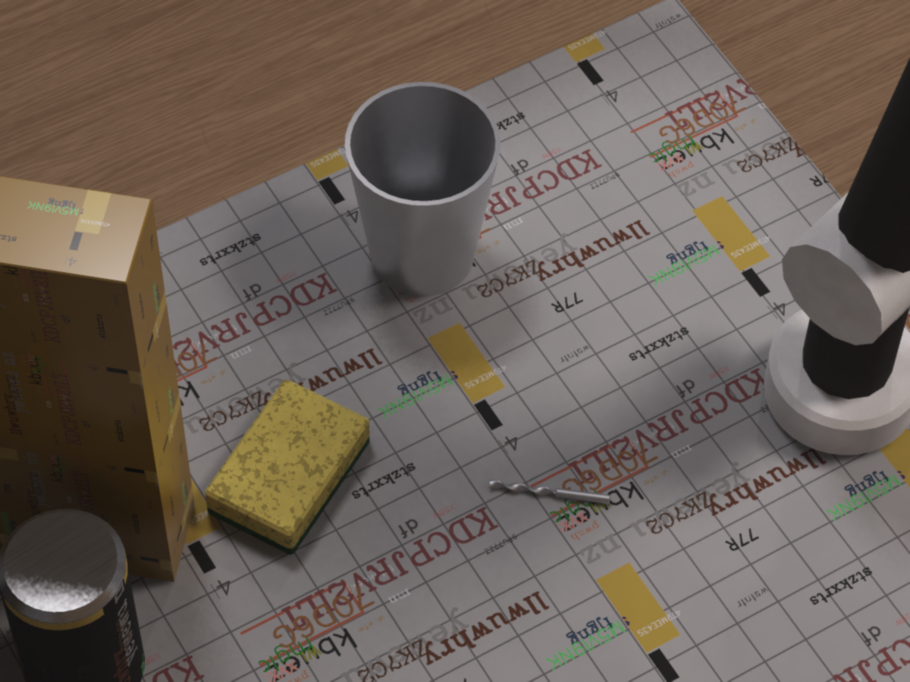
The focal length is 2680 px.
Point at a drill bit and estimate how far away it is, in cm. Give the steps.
Pixel: (556, 492)
Endpoints: (490, 484), (609, 499)
Apparent size = sqrt((609 - 490)^2 + (499 - 484)^2) = 120 px
Real size ≈ 6.8 cm
Depth = focal length * real size / apparent size = 2680 * 6.8 / 120 = 151.9 cm
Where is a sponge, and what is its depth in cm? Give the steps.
Pixel: (287, 467)
Endpoints: (243, 530), (331, 401)
Apparent size = sqrt((331 - 243)^2 + (530 - 401)^2) = 156 px
Real size ≈ 9.1 cm
Depth = focal length * real size / apparent size = 2680 * 9.1 / 156 = 156.3 cm
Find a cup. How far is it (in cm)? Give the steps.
Pixel: (422, 164)
Endpoints: (408, 83), (456, 285)
Apparent size = sqrt((456 - 408)^2 + (285 - 83)^2) = 208 px
Real size ≈ 12.8 cm
Depth = focal length * real size / apparent size = 2680 * 12.8 / 208 = 164.9 cm
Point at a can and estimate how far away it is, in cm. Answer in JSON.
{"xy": [70, 600], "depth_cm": 135.1}
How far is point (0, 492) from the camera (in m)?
1.444
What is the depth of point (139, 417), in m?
1.351
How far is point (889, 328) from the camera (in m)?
1.472
